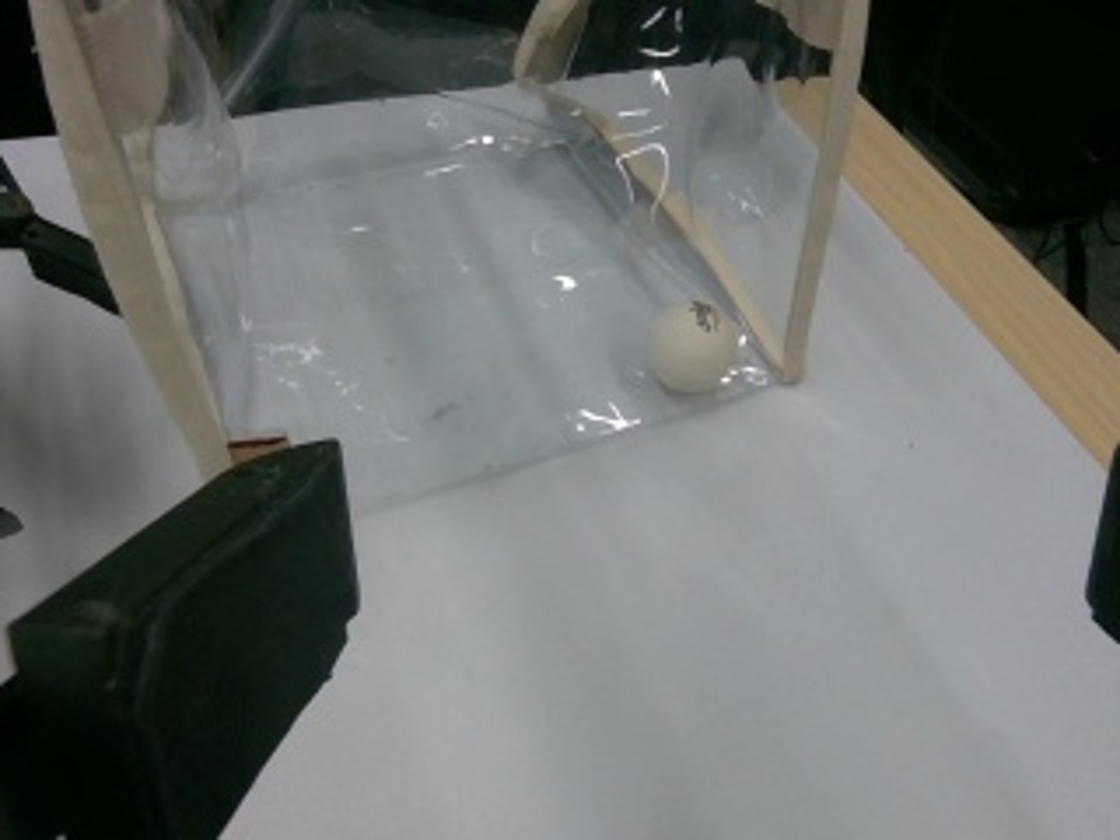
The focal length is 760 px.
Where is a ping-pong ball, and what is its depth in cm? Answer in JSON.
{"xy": [691, 341], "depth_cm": 32.3}
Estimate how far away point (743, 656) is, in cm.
27.7
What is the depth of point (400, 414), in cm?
31.8
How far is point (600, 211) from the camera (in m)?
0.412
